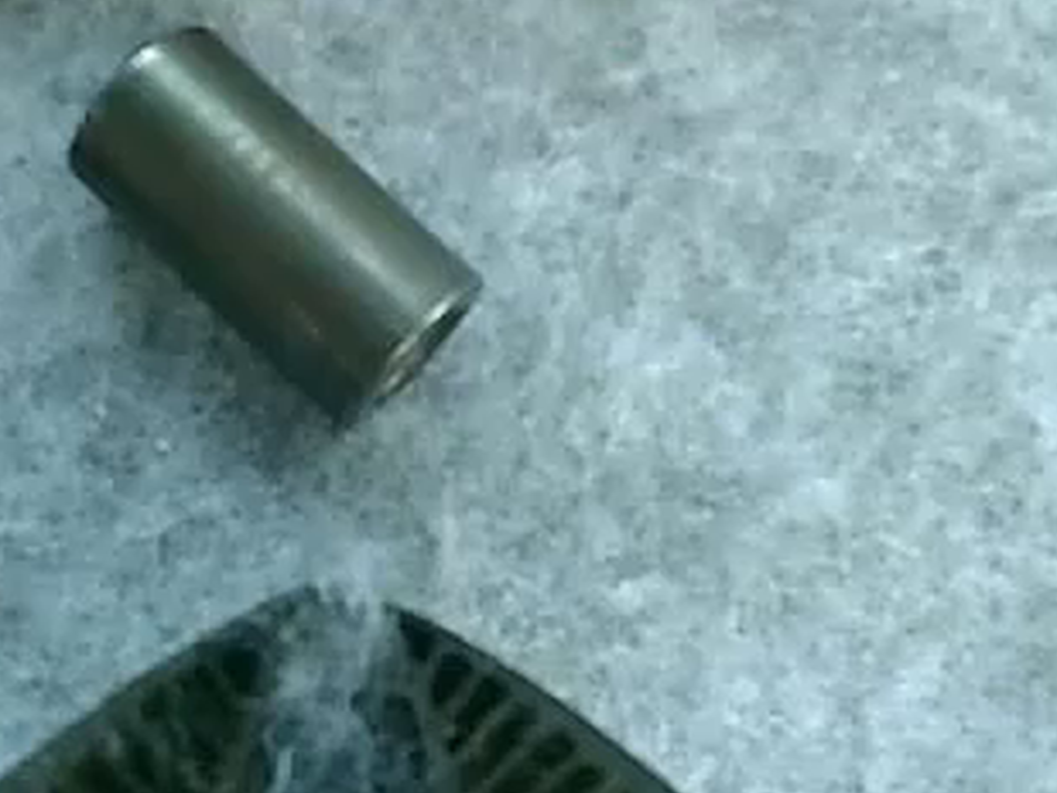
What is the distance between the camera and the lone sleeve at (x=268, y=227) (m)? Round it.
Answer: Roughly 0.13 m.
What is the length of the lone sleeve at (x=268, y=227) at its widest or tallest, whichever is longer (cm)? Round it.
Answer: Roughly 4 cm.
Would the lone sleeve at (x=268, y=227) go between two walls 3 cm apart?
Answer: Yes.
